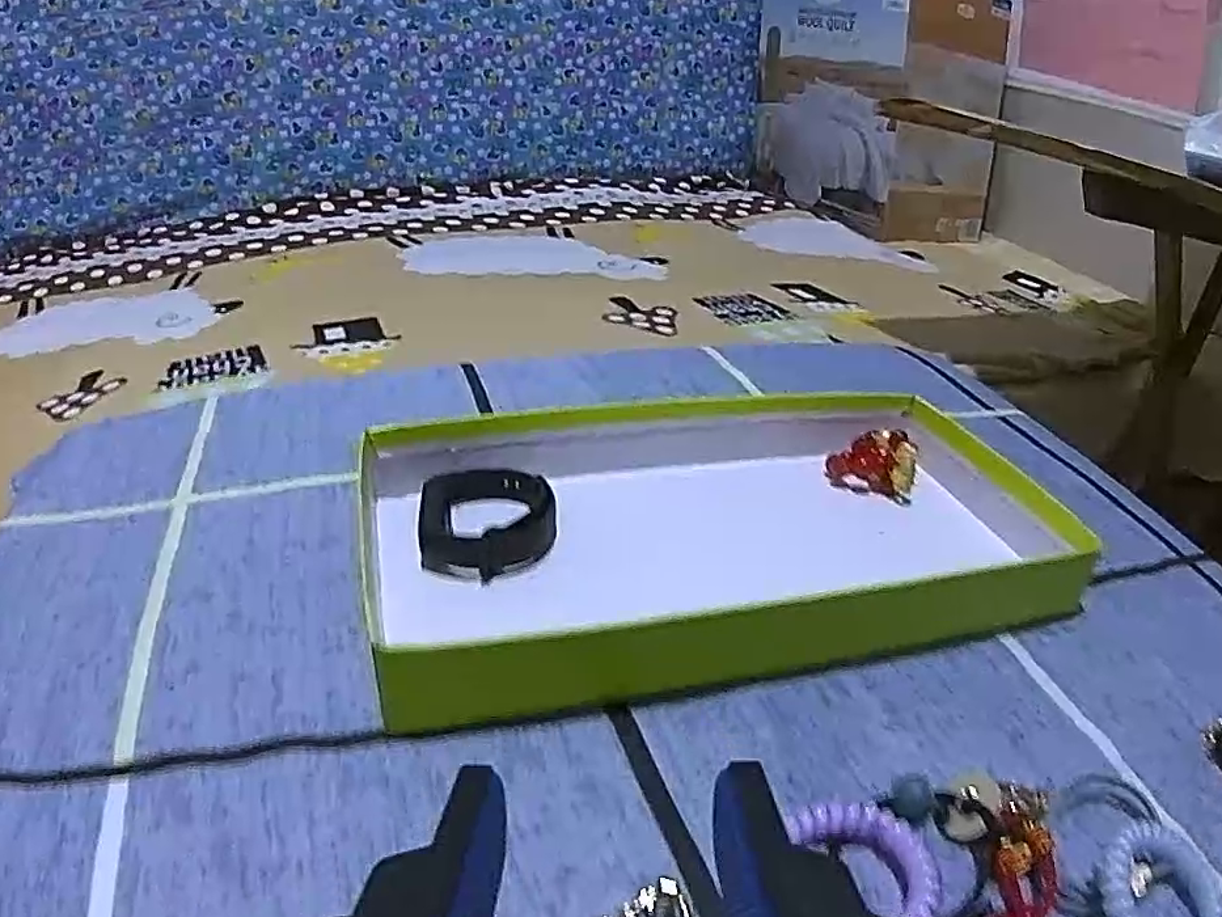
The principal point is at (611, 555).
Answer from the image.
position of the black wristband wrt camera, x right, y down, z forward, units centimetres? [-3.8, -1.1, 29.8]
